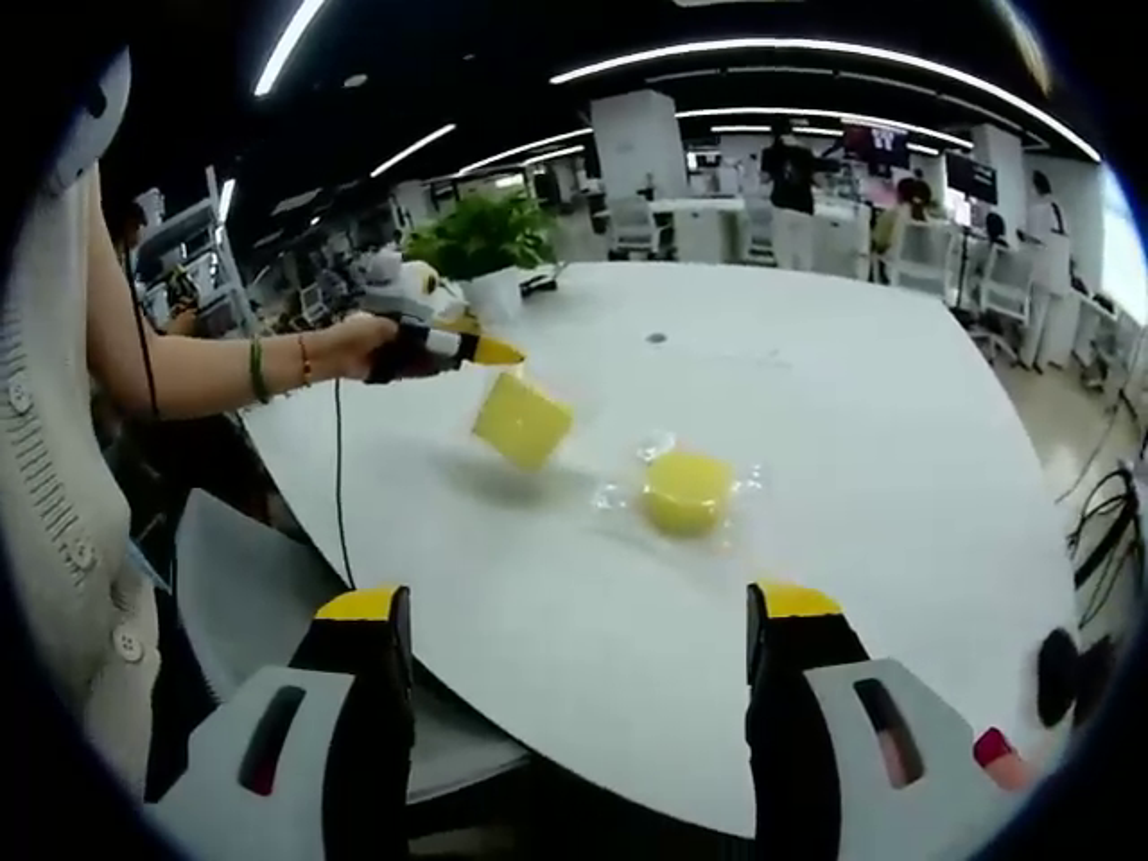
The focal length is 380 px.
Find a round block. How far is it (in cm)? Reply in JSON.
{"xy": [687, 492], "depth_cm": 31.4}
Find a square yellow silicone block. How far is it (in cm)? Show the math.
Position in the image: (521, 422)
Endpoints: (484, 399), (558, 447)
Size in the image = sqrt((558 - 484)**2 + (447 - 399)**2) = 88 px
Physical size ~ 9.2 cm
Depth = focal length * physical size / size in the image = 380 * 9.2 / 88 = 39.7 cm
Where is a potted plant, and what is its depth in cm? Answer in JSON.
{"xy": [479, 243], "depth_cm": 75.4}
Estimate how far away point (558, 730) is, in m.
0.20
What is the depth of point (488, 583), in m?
0.32
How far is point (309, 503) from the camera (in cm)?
45.6
